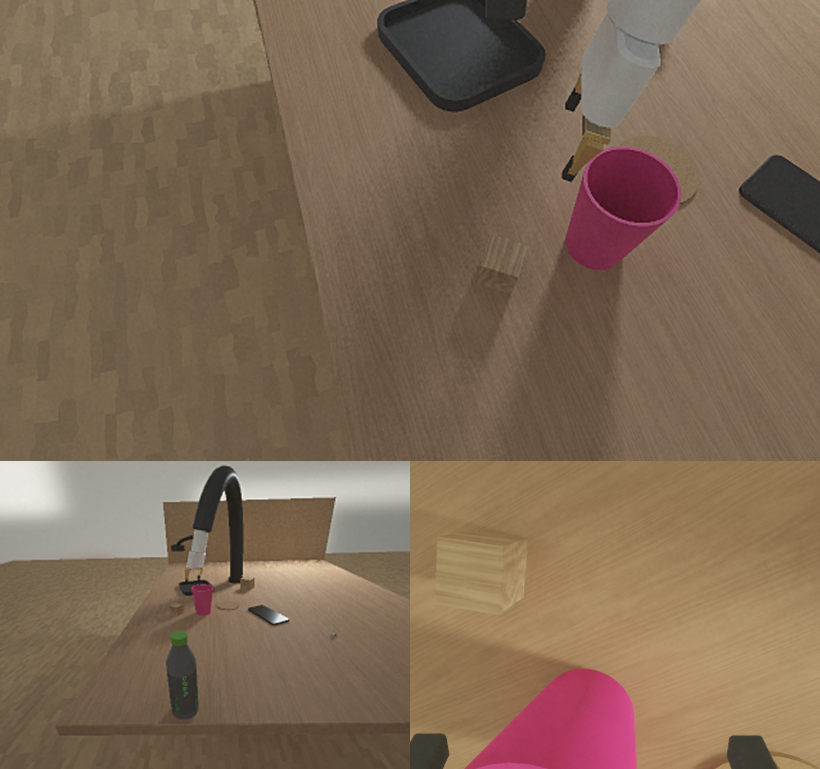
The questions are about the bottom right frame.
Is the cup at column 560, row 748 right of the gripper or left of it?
left
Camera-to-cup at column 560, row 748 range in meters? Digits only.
0.15
